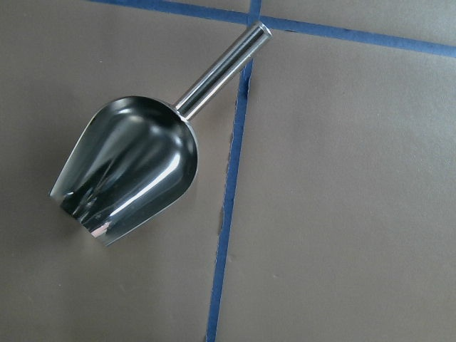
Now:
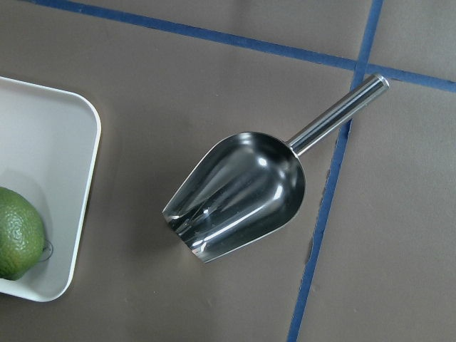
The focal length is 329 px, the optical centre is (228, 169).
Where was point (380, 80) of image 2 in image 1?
[260, 28]
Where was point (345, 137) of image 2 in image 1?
[244, 97]
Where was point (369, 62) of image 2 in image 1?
[261, 14]
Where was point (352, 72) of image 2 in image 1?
[244, 26]
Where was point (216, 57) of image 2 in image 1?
[94, 18]
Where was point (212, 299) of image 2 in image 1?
[124, 284]
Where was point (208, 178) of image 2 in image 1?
[95, 153]
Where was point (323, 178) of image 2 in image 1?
[226, 143]
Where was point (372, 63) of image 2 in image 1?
[265, 14]
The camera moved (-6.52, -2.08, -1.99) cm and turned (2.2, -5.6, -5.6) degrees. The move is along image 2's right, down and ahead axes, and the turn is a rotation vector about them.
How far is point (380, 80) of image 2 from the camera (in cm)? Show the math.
In image 1: (260, 28)
Lens distortion: small
Without the rotation = (260, 28) rotated by (-2.2, 5.6, 5.6) degrees = (305, 46)
Disparity in x = 305 − 380 = -75 px
Pixels from centre = 305 − 228 = 77 px
Depth = (focal length × move right − pixels from centre × move ahead) ÷ disparity = (329 × (-6.52) − 77 × (-1.99)) ÷ (-75) = (-2145.08 − (-153.23)) ÷ (-75) = -1991.85 ÷ (-75) = 26.6 cm
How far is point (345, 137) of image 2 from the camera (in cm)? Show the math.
In image 1: (244, 97)
Lens distortion: small
Without the rotation = (244, 97) rotated by (-2.2, 5.6, 5.6) degrees = (283, 113)
Disparity in x = 283 − 345 = -62 px
Pixels from centre = 283 − 228 = 55 px
Depth = (focal length × move right − pixels from centre × move ahead) ÷ disparity = (329 × (-6.52) − 55 × (-1.99)) ÷ (-62) = (-2145.08 − (-109.45)) ÷ (-62) = -2035.63 ÷ (-62) = 32.8 cm
